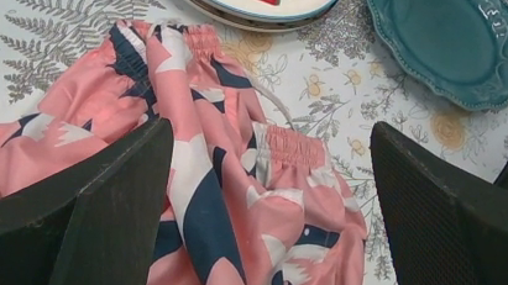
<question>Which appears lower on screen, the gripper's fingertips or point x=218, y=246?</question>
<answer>Point x=218, y=246</answer>
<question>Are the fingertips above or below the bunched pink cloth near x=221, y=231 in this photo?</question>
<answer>Above</answer>
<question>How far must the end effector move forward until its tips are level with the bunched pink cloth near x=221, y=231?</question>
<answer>0.8 centimeters</answer>
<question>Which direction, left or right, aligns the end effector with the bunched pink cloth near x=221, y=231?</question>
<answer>Left</answer>
